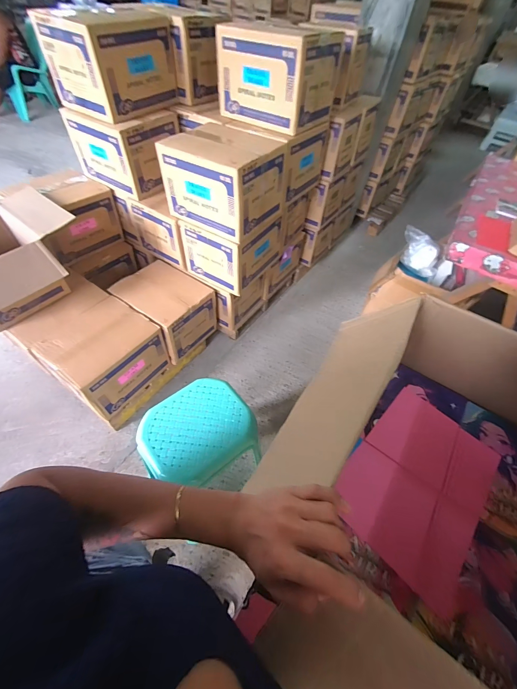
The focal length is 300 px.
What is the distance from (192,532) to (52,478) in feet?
0.501

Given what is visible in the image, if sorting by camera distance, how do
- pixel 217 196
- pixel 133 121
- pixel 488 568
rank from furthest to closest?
pixel 133 121
pixel 217 196
pixel 488 568

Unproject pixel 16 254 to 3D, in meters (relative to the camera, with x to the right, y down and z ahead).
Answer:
(-0.991, -0.369, 1.212)

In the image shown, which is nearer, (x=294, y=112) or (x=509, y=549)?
(x=509, y=549)

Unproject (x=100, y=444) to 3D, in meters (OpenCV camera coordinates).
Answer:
(-0.795, 0.502, 1.490)

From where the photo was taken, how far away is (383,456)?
498 mm

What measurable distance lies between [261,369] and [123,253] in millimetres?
1103

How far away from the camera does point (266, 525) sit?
0.282 metres

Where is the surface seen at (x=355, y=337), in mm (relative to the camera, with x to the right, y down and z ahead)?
(168, -13, 515)

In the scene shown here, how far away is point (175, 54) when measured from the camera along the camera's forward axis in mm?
1442

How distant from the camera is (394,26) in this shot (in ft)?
5.890

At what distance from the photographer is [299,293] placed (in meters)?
2.290

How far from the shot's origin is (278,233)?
1.607 meters

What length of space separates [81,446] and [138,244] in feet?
3.850

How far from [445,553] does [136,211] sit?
1771 millimetres

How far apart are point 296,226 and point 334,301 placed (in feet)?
2.154

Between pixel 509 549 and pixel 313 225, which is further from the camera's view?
pixel 313 225

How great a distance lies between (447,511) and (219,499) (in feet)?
1.198

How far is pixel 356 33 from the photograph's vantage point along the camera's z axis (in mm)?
1436

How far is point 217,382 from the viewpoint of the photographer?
995 mm

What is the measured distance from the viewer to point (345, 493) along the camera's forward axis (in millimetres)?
458

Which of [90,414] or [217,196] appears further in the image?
[90,414]

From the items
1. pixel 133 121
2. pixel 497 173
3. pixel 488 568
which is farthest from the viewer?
pixel 497 173
